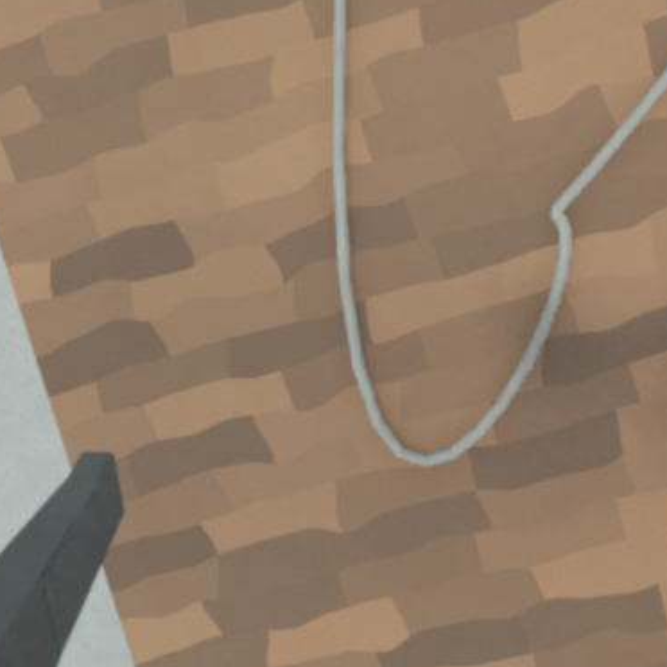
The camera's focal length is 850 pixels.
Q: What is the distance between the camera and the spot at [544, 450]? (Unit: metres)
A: About 0.401 m.
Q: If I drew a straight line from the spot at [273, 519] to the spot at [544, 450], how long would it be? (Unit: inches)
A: About 5.4 in.
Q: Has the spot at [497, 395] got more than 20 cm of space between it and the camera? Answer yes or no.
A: Yes.
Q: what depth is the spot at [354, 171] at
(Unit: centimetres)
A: About 39.5 cm.
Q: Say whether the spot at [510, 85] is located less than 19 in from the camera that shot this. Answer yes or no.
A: Yes.
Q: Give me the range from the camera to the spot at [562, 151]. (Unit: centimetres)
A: About 37.9 cm.
